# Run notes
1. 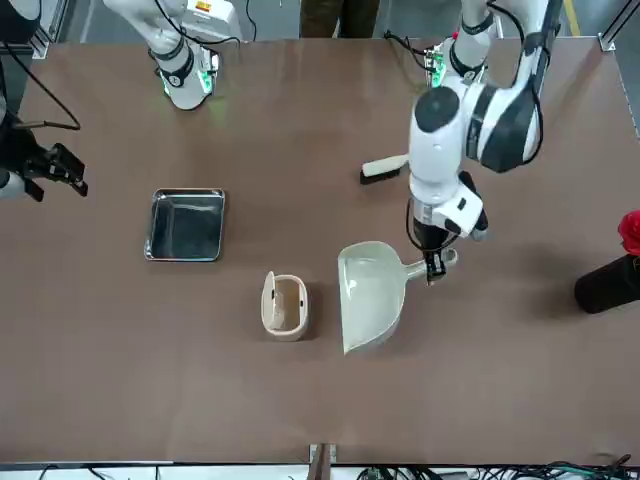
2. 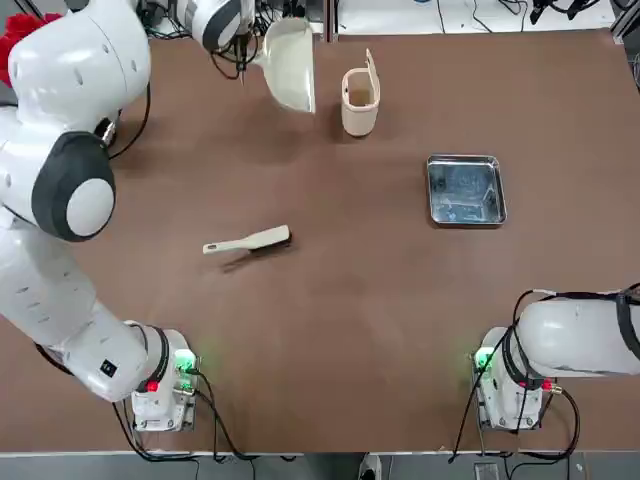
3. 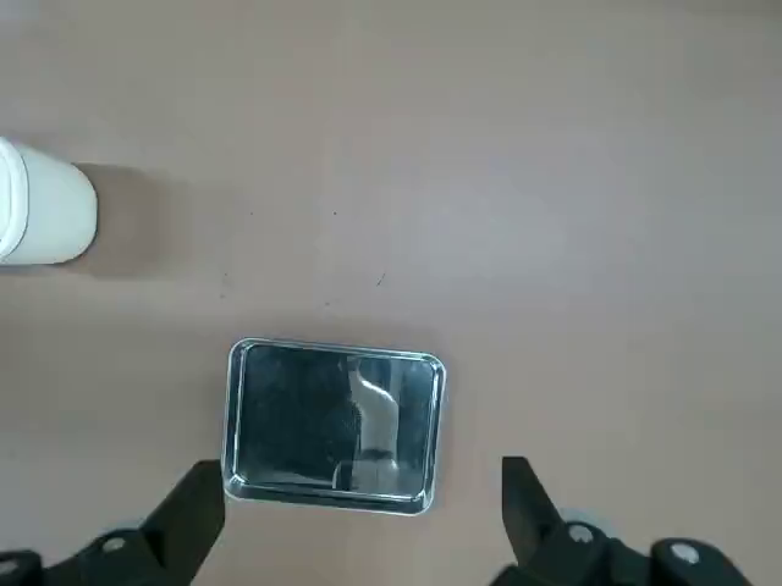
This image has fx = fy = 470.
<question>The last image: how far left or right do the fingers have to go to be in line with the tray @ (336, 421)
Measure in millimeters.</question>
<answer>Left by 62 millimetres.</answer>
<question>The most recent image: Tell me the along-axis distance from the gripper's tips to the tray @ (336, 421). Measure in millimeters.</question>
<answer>Approximately 415 millimetres.</answer>
